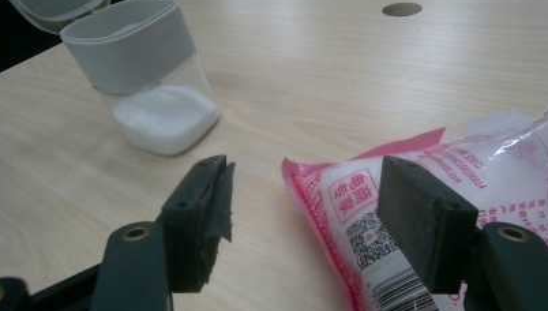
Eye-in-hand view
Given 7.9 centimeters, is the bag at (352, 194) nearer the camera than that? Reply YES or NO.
NO
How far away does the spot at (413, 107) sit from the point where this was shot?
From the viewpoint of this photo, the spot at (413, 107) is 24.7 centimeters away.
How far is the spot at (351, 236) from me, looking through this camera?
The camera is separated from the spot at (351, 236) by 13.5 centimeters.
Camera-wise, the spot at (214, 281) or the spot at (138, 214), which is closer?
Comparing the spot at (214, 281) with the spot at (138, 214), the nearer to the camera is the spot at (214, 281).
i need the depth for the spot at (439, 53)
The depth of the spot at (439, 53) is 29.7 centimeters.
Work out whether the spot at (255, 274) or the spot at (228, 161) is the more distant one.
When the spot at (255, 274) and the spot at (228, 161) are compared by camera distance, the farther is the spot at (228, 161).
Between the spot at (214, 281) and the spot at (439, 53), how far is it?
The segment joining the spot at (439, 53) and the spot at (214, 281) has a length of 29.6 centimeters.
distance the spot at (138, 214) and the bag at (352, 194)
A straight line from the spot at (138, 214) to the bag at (352, 194) would be 15.8 centimeters long.
